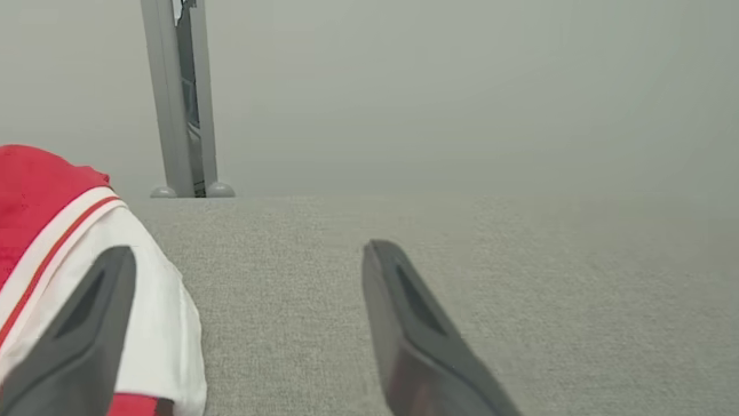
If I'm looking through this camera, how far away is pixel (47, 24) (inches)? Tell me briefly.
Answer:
The depth of pixel (47, 24) is 22.9 inches.
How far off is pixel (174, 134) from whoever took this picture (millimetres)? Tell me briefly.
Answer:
From the viewpoint of this photo, pixel (174, 134) is 673 millimetres away.
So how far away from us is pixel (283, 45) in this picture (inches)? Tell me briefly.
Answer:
The depth of pixel (283, 45) is 25.4 inches.
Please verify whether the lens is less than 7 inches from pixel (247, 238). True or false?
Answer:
false
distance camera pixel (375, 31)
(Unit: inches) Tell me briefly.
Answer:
The z-distance from the camera to pixel (375, 31) is 25.8 inches.
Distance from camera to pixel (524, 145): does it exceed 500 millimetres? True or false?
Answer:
true
